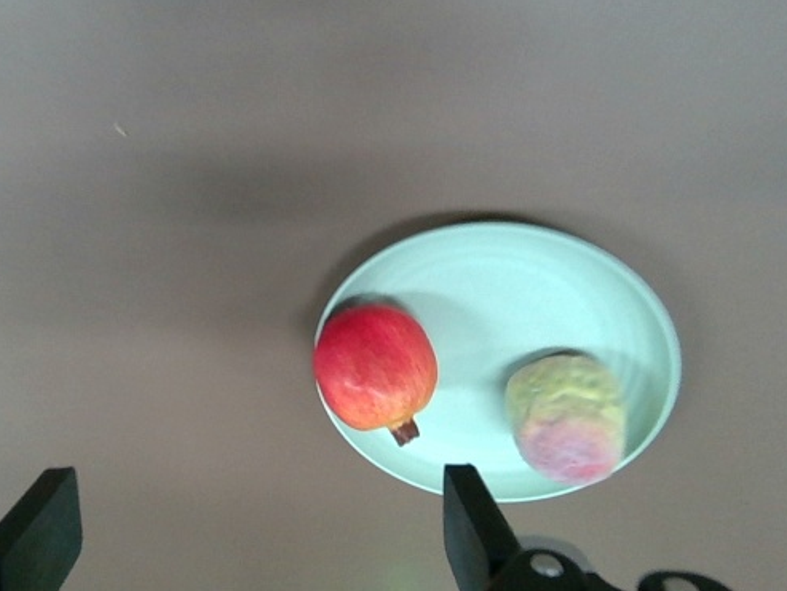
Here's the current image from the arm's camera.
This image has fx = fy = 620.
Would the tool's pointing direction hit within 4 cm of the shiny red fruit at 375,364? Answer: No.
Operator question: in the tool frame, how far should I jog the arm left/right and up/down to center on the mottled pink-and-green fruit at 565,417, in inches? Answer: Right: 6 in and down: 2 in.
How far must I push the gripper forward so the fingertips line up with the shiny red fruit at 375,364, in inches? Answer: 8 in.
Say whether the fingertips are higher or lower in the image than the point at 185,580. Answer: Higher.
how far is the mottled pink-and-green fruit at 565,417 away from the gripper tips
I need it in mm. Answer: 252 mm.
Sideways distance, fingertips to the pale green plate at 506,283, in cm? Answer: Right: 14 cm.
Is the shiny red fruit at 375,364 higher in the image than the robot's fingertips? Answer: Yes.
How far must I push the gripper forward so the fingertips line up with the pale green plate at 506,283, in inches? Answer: 9 in.
